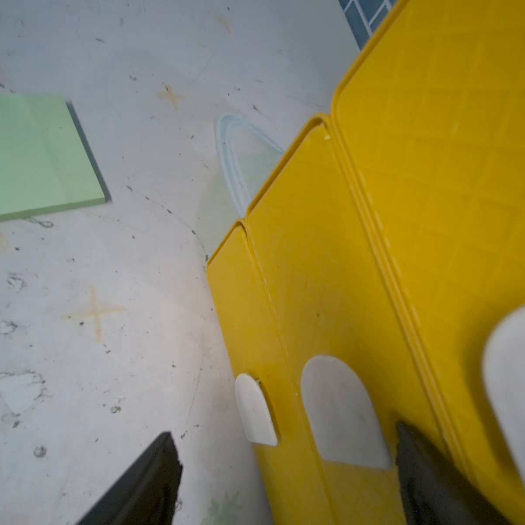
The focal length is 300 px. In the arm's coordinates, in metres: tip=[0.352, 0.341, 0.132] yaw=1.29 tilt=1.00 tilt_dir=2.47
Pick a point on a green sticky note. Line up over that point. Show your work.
Green sticky note: pixel (0, 146)
Where the gripper would land: (187, 429)
Error right in the picture ≈ -0.139 m
Error up in the picture ≈ 0.148 m
Picture right, in the arm's axes = (cos(yaw), sin(yaw)) = (cos(1.29), sin(1.29)) = (0.277, 0.961)
Picture up, in the arm's axes = (-sin(yaw), cos(yaw)) = (-0.961, 0.277)
Move = error right · picture right + error up · picture up = -0.139 · (0.277, 0.961) + 0.148 · (-0.961, 0.277) = (-0.181, -0.093) m
Target = tip + move = (0.352, 0.341) + (-0.181, -0.093) = (0.171, 0.248) m
Length of the move = √((-0.181)² + (-0.093)²) = 0.203 m
Already lined up (within 0.02 m)? 0.203 ≥ 0.02, so no
